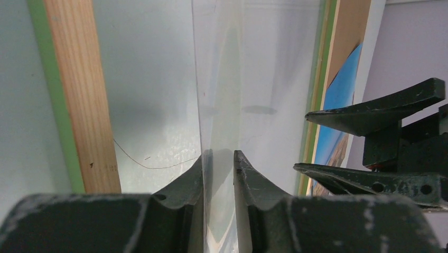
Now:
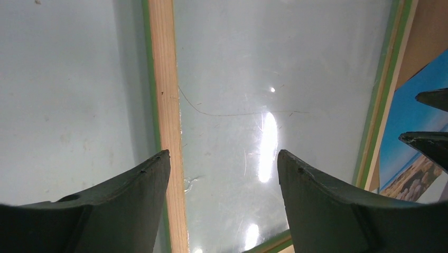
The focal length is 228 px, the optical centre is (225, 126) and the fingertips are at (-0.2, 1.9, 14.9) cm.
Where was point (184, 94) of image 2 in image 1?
[126, 151]
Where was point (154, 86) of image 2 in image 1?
[76, 163]
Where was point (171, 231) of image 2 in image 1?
out of view
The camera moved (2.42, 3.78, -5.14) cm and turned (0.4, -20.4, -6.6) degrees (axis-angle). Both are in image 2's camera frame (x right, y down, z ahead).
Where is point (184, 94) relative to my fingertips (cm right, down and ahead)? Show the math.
In image 1: (126, 151)
Lens distortion: small
Without the rotation = (126, 151) rotated by (-0.4, 20.4, 6.6) degrees = (211, 144)
Disparity in y = 144 - 94 = 50 px
Pixels from centre = 144 - 126 = 18 px
Depth = (focal length * move down - pixels from centre * move ahead) / disparity = (228 * 3.78 - 18 * (-5.14)) / 50 = (861.84 - (-92.52)) / 50 = 954.36 / 50 = 19.1 cm
Right of the camera = (x - centre x) * depth / focal length = (184 - 225) * 19.1 / 228 = -3.4 cm
Down from the camera = (y - centre y) * depth / focal length = (94 - 126) * 19.1 / 228 = -2.7 cm
From the fingertips = (right, down, depth) - fingertips = (-3.4, -2.7, 19.1) - (-0.2, 1.9, 14.9) = (-3.2, -4.6, 4.2) cm
Between the fingers? no
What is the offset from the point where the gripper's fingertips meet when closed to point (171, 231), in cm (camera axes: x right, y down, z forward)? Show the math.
In image 1: out of view, so can't triangulate
Depth by eye ≈ 21.5 cm
Right of the camera = (x - centre x) * depth / focal length = (171 - 225) * 21.5 / 228 = -5.1 cm
Down from the camera = (y - centre y) * depth / focal length = (231 - 126) * 21.5 / 228 = 9.9 cm
From the fingertips = (right, down, depth) - fingertips = (-5.1, 9.9, 21.5) - (-0.2, 1.9, 14.9) = (-4.9, 8.0, 6.6) cm
Between the fingers? no
